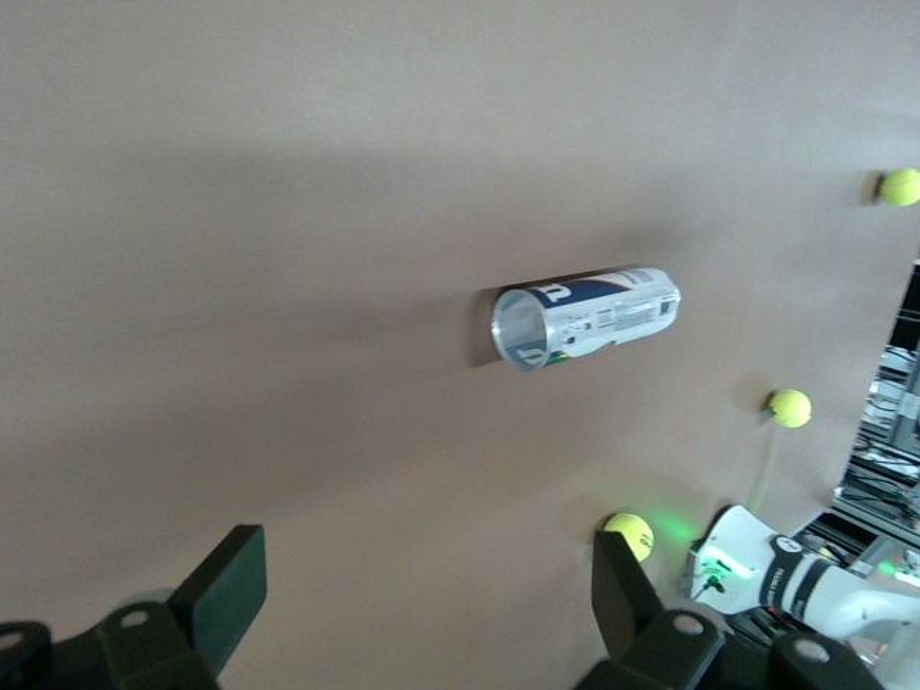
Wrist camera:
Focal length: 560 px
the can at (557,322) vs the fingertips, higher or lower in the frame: higher
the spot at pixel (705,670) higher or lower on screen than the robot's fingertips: lower
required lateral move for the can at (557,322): right
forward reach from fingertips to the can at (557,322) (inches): 13.0
